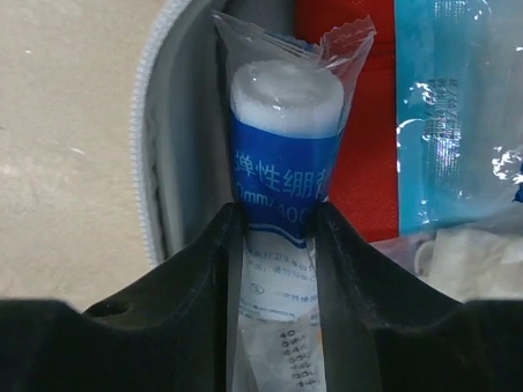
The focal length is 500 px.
Query: Is the arm lined up on the wrapped bandage roll at column 287, row 127, give or take 0.049 m? (Y/N)
Result: Y
Query: From the wrist camera view, how far is the zip at column 139, row 139 from the fingertips, in meters? Round it. Just the number.
Result: 0.06
Query: How far back from the lens is the wrapped bandage roll at column 287, row 127, in meters? Round it. Just the number.
Result: 0.13
